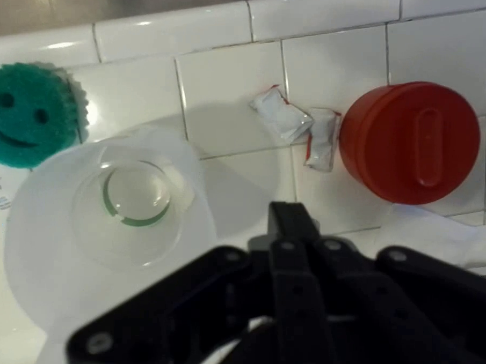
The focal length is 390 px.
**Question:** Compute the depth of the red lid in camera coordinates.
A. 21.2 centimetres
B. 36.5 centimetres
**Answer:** B.

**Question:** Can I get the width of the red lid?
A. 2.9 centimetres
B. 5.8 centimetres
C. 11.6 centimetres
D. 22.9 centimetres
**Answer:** C.

